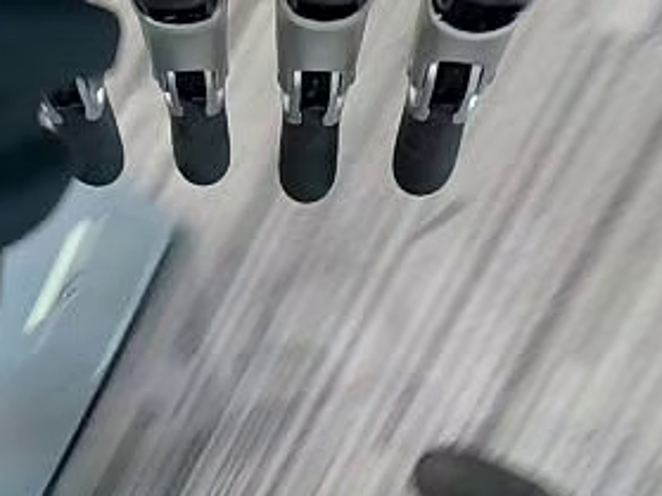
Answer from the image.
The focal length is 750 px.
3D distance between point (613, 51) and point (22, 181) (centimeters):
66.9
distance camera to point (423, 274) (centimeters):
66.2
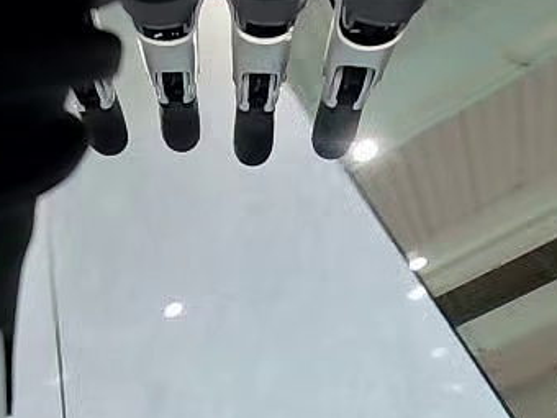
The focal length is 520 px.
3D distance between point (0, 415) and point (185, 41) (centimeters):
11.3
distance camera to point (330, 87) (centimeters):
16.5
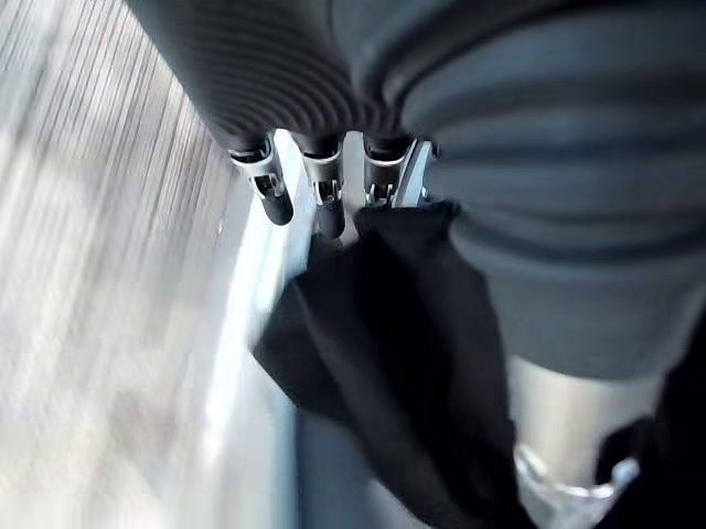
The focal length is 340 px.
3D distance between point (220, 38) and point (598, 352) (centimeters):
8.7
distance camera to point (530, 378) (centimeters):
7.0
